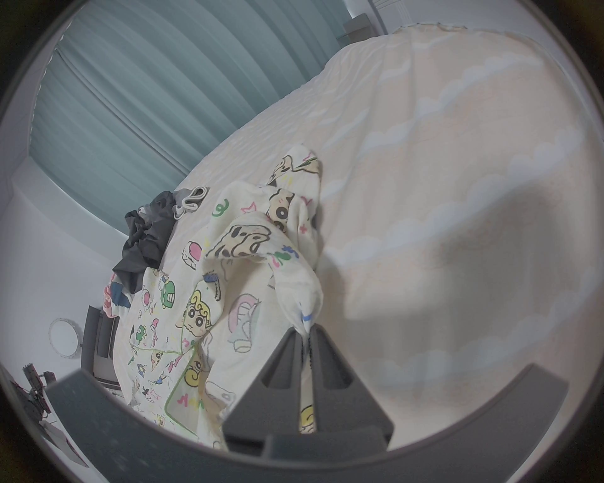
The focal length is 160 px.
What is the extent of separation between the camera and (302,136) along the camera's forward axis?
249 millimetres

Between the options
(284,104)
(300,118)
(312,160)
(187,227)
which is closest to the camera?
(312,160)

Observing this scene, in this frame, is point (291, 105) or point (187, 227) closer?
point (187, 227)

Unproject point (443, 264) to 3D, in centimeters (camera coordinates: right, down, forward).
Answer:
(7.1, 1.2, 6.5)

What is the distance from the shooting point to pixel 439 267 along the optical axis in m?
0.065

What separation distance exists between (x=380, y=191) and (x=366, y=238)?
0.041m

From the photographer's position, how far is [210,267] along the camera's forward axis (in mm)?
129

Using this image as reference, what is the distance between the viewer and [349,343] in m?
0.077

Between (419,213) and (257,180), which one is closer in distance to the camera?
(419,213)

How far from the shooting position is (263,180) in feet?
0.807

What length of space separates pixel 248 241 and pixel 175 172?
1670mm

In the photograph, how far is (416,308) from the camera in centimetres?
6.2

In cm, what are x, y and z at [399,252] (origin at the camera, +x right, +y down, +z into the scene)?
(5.3, 0.6, 8.0)

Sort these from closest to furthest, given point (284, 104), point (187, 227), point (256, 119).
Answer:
1. point (187, 227)
2. point (284, 104)
3. point (256, 119)

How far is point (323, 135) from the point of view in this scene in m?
0.209

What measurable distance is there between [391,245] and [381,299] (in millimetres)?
31

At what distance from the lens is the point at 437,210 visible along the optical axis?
0.080 m

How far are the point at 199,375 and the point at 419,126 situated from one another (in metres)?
0.296

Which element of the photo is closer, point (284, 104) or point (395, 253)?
point (395, 253)

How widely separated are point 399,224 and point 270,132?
44.5cm

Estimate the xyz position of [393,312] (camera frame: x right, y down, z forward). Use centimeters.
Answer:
(4.4, 3.4, 6.8)

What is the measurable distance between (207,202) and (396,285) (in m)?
0.443

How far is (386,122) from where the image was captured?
11.6cm
